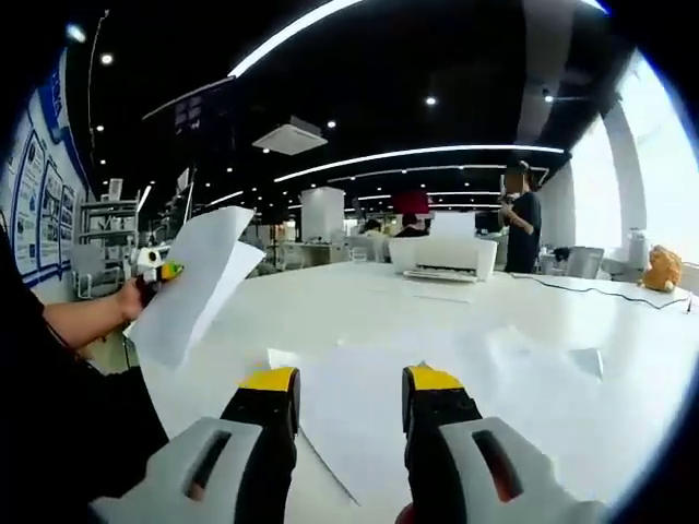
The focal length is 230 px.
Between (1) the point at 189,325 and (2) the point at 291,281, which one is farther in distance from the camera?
(2) the point at 291,281

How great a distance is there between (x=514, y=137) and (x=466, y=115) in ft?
3.910

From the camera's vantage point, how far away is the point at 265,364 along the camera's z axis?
0.821 ft

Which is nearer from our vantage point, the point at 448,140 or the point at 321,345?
the point at 321,345

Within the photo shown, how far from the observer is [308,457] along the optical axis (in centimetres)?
11.8

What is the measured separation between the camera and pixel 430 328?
0.362 m

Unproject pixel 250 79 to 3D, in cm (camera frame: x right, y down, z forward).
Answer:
(-117.4, -220.6, 185.6)

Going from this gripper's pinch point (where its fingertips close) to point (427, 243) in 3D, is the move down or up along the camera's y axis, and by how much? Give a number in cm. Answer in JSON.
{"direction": "up", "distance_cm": 13.6}

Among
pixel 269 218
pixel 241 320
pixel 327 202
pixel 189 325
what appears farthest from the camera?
pixel 327 202

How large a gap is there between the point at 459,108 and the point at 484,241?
3.101m

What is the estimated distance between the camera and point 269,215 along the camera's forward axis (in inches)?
202.36

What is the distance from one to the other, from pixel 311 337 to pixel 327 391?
0.136m

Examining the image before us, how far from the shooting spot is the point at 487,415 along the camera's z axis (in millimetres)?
142

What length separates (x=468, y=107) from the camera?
2.439m

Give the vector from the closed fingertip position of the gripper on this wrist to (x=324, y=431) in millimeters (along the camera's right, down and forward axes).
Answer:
(-31, 76, 19)

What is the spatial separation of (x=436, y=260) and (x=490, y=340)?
1.892ft

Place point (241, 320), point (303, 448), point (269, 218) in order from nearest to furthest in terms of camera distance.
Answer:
point (303, 448) < point (241, 320) < point (269, 218)

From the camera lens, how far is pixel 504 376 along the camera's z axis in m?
0.193

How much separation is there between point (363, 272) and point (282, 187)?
5.238m

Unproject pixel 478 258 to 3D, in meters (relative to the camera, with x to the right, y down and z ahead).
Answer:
(0.451, -0.026, 0.717)

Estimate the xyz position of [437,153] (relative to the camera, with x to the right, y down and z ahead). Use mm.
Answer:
(1845, -2371, 4203)

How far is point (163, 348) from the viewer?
0.239 meters

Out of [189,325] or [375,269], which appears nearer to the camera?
[189,325]

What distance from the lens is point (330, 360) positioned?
266 millimetres

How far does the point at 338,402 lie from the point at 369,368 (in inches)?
2.76

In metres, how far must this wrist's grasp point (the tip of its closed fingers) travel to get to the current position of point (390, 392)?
0.103

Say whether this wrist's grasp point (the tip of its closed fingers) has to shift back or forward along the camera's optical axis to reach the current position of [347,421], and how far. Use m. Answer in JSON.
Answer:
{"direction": "forward", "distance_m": 0.031}
